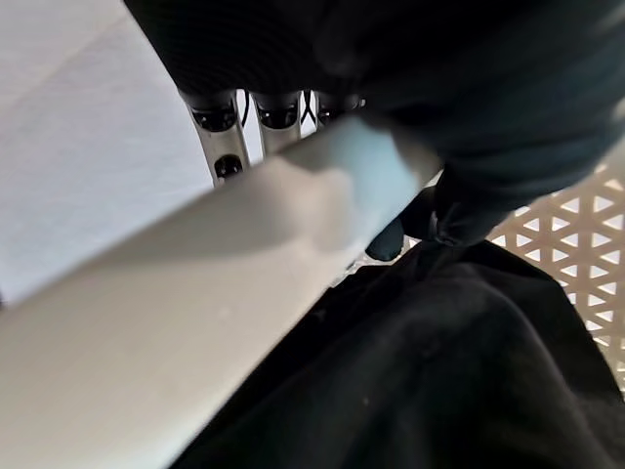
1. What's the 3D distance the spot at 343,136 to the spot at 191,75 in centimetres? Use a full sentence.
Taking depth into account, the spot at 343,136 and the spot at 191,75 are 3.7 cm apart.
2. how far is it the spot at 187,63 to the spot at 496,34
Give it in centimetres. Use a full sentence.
The real-world distance between the spot at 187,63 and the spot at 496,34 is approximately 5.8 cm.
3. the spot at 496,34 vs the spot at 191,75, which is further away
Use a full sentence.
Of the spot at 496,34 and the spot at 191,75, the one farther from the camera is the spot at 191,75.
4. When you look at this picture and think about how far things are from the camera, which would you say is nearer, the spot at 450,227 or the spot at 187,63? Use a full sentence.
Looking at the spot at 450,227 and the spot at 187,63, what sits nearer the lens is the spot at 187,63.
